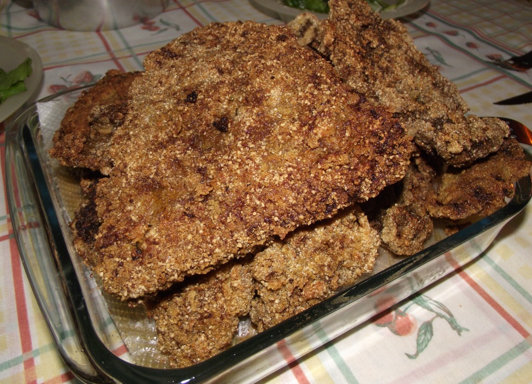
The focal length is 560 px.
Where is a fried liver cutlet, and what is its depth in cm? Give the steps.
Pixel: (234, 155)
Endpoints: (96, 234), (351, 89)
Apparent size = sqrt((351 - 96)^2 + (234 - 89)^2) = 293 px
Real size: about 17.0 cm
Distance = focal length * real size / apparent size = 560 * 17.0 / 293 = 32.5 cm
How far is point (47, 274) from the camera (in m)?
0.341
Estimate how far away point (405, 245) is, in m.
0.368
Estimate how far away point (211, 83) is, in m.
0.363
